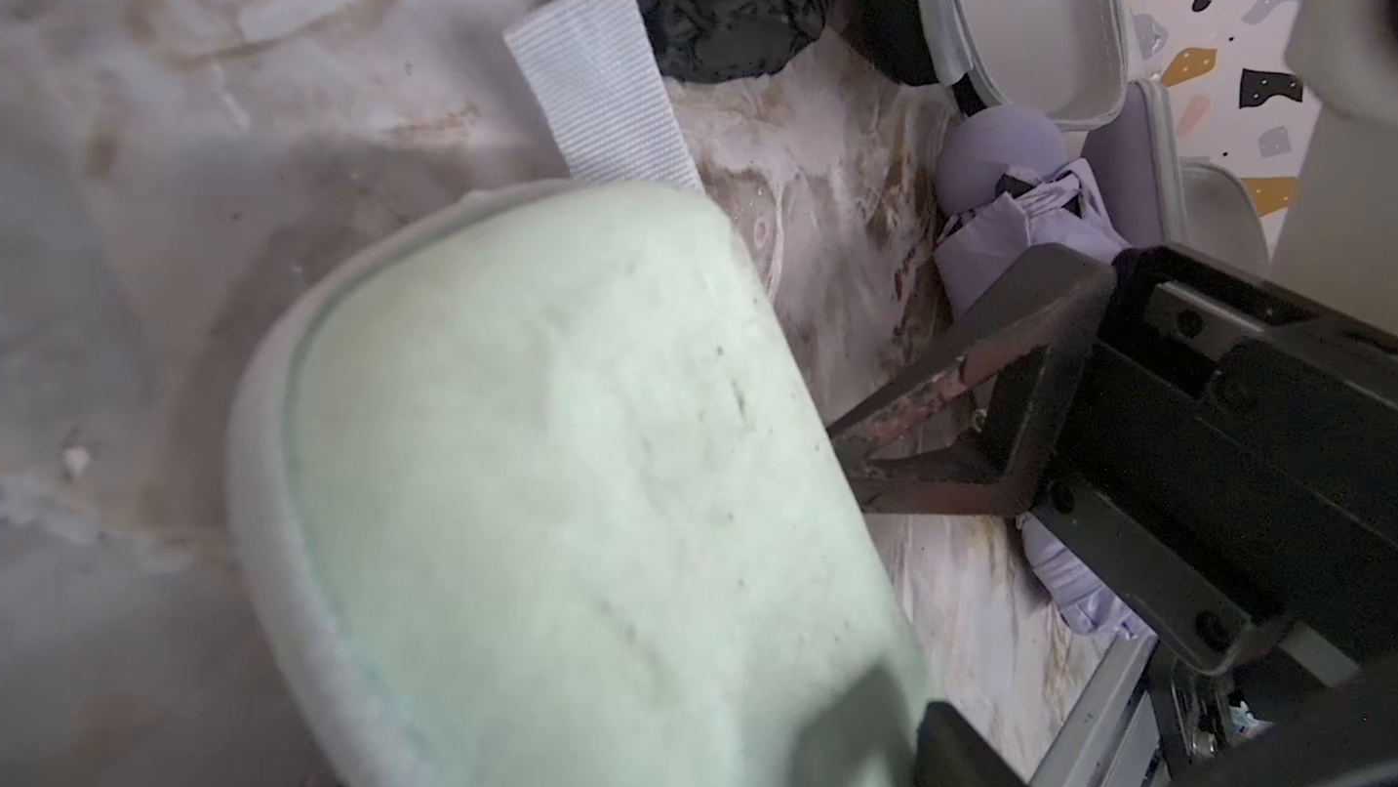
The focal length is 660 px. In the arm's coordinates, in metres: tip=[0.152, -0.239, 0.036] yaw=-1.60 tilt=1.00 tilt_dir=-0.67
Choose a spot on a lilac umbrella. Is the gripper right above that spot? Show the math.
Lilac umbrella: pixel (1047, 213)
Going straight down, the gripper lands at: (683, 739)
Error right in the image ~ 0.130 m
Error up in the image ~ 0.117 m
Image right, in the arm's axes = (cos(yaw), sin(yaw)) = (cos(-1.60), sin(-1.60)) = (-0.029, -1.000)
Image up, in the arm's axes = (-sin(yaw), cos(yaw)) = (1.000, -0.029)
Move = error right * image right + error up * image up = 0.130 * (-0.029, -1.000) + 0.117 * (1.000, -0.029) = (0.113, -0.133) m
New position = tip + move = (0.152, -0.239) + (0.113, -0.133) = (0.265, -0.372) m
Length of the move = sqrt(0.113**2 + (-0.133)**2) = 0.175 m
Lined up (within 0.02 m)? 0.175 >= 0.02, so no
